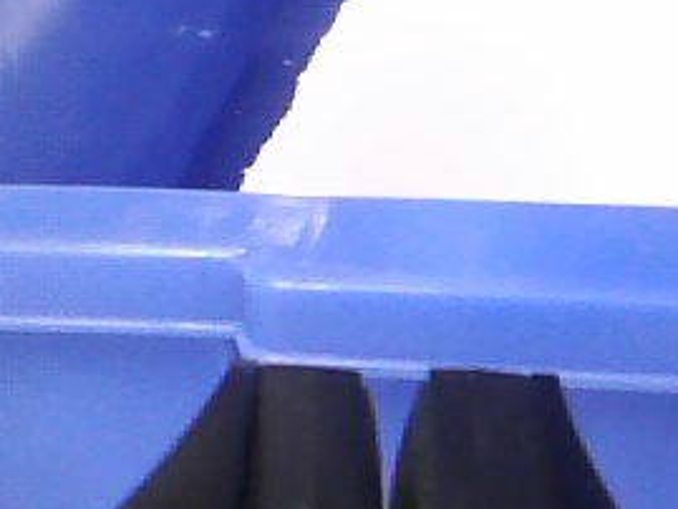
(1) Need the closer of the surface at (165, 472) and the surface at (132, 258) to the camera. Use a full sentence.
Solution: Comparing how far the surface at (165, 472) and the surface at (132, 258) are from the camera, the nearer is the surface at (165, 472).
(2) Guess how far the blue crate located at (331, 260) is from the lens. Use mm. Use a full sentence.
Solution: Along the camera's viewing axis, the blue crate located at (331, 260) is 155 millimeters out.
(3) If I'm looking through this camera, how far away is the surface at (608, 3) in mm? Use a full sentence.
Solution: The camera sees the surface at (608, 3) at a depth of 507 millimeters.
(4) Q: distance between the blue crate located at (331, 260) and the surface at (427, 182) in mm? Use a full sentence.
Solution: A string stretched from the blue crate located at (331, 260) to the surface at (427, 182) would measure 219 millimeters.
(5) Compute the depth of the surface at (74, 452) in camera coordinates. Use mm. Use a full sentence.
Solution: From the viewpoint of this photo, the surface at (74, 452) is 196 millimeters away.
